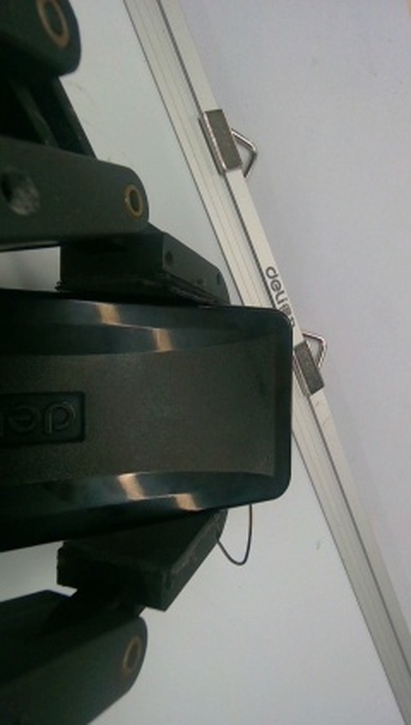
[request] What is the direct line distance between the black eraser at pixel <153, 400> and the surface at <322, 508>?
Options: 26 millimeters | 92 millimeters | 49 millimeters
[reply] 92 millimeters
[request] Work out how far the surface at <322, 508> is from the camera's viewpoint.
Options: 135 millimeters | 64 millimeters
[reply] 135 millimeters
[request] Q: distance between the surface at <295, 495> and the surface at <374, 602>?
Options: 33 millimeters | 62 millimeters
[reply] 62 millimeters
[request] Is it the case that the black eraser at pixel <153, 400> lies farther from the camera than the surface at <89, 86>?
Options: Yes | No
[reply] No
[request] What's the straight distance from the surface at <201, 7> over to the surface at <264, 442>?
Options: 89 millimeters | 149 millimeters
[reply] 149 millimeters
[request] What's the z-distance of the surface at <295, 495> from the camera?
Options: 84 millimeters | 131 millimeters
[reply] 131 millimeters
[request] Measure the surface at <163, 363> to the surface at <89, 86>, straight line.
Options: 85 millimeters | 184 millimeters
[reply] 85 millimeters
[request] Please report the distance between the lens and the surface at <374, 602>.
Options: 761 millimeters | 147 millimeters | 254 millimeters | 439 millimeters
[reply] 147 millimeters
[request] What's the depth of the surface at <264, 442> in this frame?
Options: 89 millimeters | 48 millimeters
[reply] 89 millimeters
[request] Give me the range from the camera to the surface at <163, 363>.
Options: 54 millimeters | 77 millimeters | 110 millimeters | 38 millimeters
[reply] 77 millimeters
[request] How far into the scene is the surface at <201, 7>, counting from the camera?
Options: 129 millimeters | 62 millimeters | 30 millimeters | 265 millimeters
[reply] 129 millimeters
